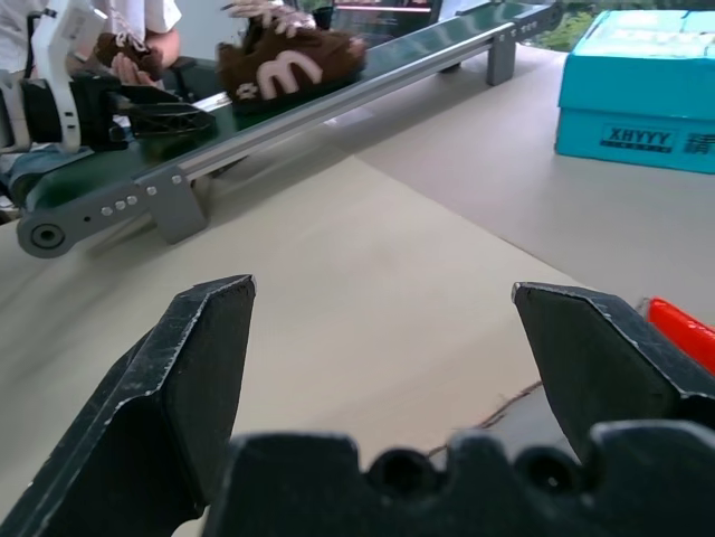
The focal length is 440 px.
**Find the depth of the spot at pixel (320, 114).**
44.5 centimeters.

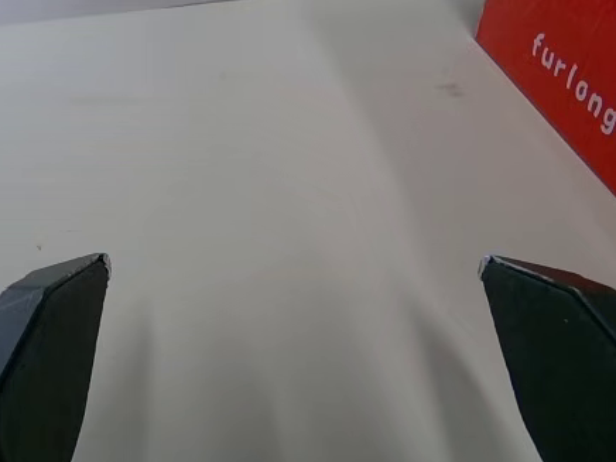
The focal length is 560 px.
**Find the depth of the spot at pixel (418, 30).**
27.5 centimeters.

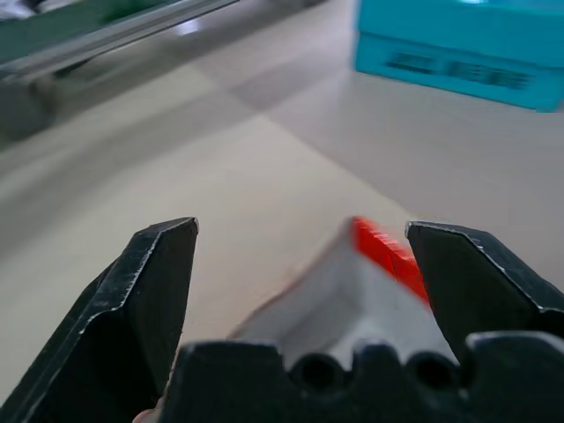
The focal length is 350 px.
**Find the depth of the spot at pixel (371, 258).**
17.1 centimeters.

